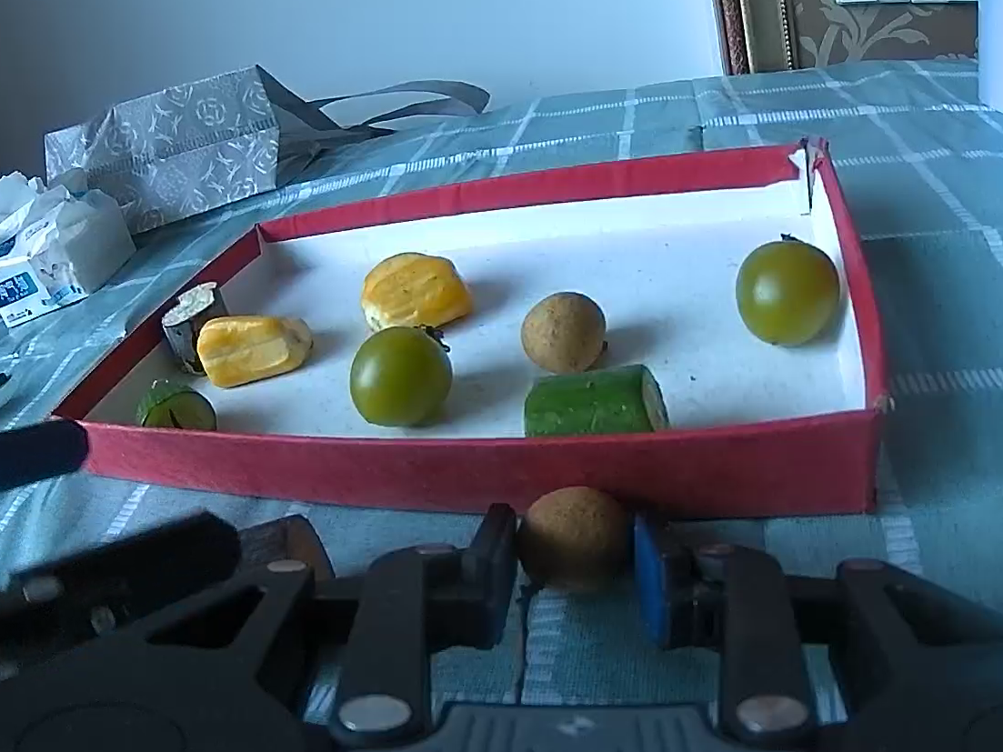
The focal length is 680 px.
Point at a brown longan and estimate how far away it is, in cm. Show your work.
Position in the image: (576, 537)
Opposite edges: (576, 486), (576, 590)
Apparent size = 590 - 486 = 104 px
Physical size: about 2.1 cm
Depth = focal length * physical size / apparent size = 680 * 2.1 / 104 = 13.7 cm
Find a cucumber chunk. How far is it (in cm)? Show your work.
Position in the image: (596, 401)
Opposite edges: (524, 404), (662, 398)
Apparent size = sqrt((662 - 524)^2 + (404 - 398)^2) = 138 px
Physical size: about 3.6 cm
Depth = focal length * physical size / apparent size = 680 * 3.6 / 138 = 17.7 cm
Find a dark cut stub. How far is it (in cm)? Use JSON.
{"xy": [191, 322], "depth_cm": 28.5}
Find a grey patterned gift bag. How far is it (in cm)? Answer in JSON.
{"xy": [171, 145], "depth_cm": 53.5}
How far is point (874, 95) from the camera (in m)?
0.47
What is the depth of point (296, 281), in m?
0.36
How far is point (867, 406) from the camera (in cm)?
15.8
